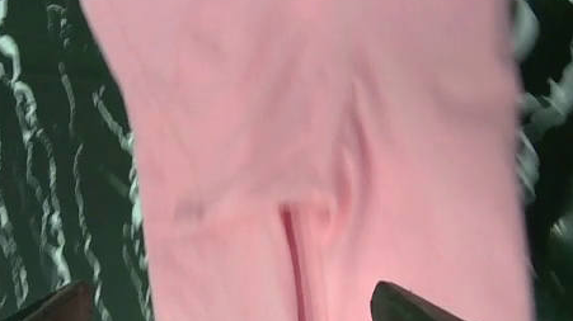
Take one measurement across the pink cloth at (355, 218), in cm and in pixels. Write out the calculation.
Actual size ≈ 21.8 cm
Edge pixels: (145, 231), (519, 209)
Apparent size = √((519 − 145)² + (231 − 209)²) = 375 px
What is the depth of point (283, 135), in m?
0.271
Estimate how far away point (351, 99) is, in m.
0.248
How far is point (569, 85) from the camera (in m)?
0.204
